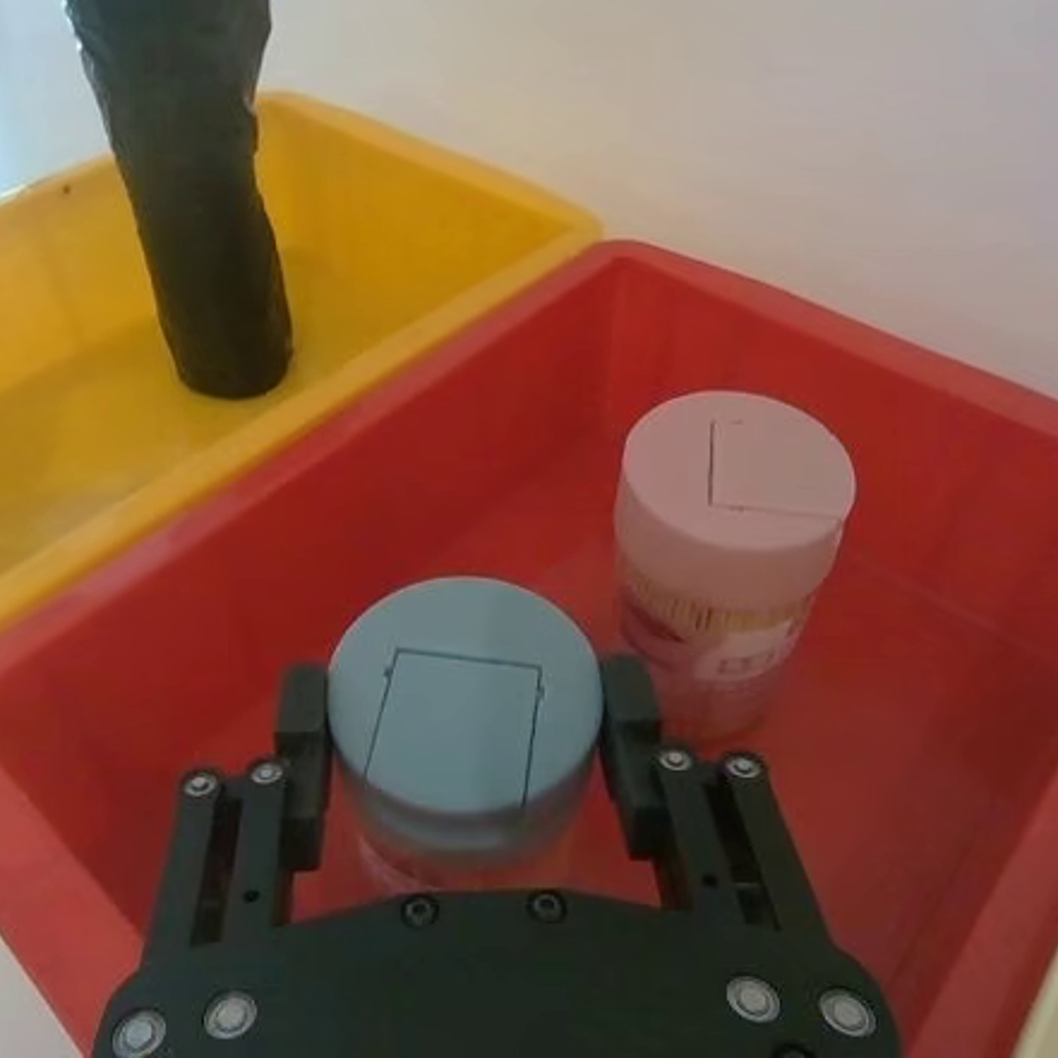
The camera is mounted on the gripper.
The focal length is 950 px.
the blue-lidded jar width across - 4.6 centimetres.
